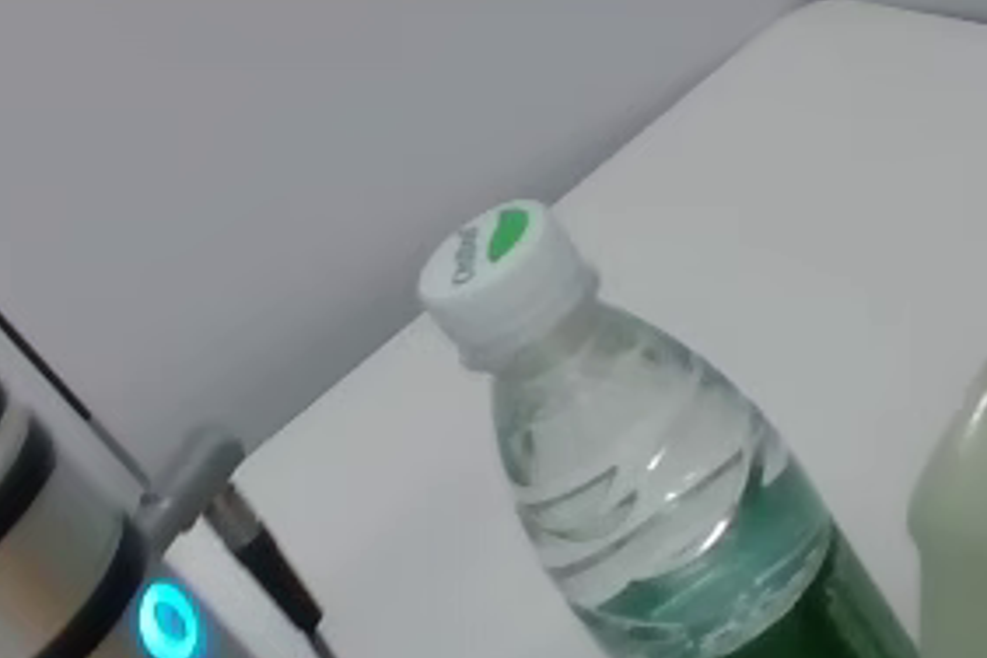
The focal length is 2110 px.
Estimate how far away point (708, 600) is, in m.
0.447
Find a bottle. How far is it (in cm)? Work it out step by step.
Location: (715, 617)
Edges: (583, 619), (799, 465)
Size in pixels = sqrt((799 - 583)**2 + (619 - 465)**2) = 265 px
Actual size ~ 5.7 cm
Distance from the camera = focal length * actual size / size in pixels = 2110 * 5.7 / 265 = 45.4 cm
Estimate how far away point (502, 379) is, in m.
0.435
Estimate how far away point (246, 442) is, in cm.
90.7
